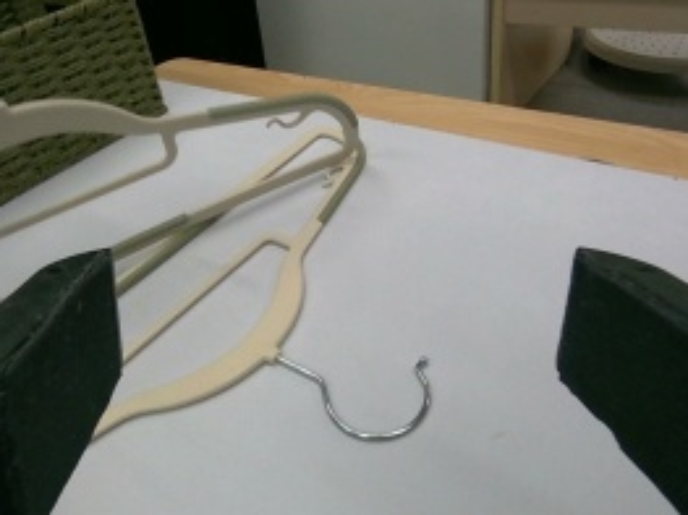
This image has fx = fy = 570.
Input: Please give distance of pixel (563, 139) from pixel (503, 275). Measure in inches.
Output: 7.3 in.
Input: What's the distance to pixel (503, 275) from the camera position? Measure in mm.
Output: 313 mm.
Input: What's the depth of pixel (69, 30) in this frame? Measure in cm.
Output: 44.1 cm.
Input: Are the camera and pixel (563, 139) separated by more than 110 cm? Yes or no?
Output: No.
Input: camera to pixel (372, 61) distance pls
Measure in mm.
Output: 1669 mm.
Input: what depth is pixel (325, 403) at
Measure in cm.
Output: 25.9 cm.
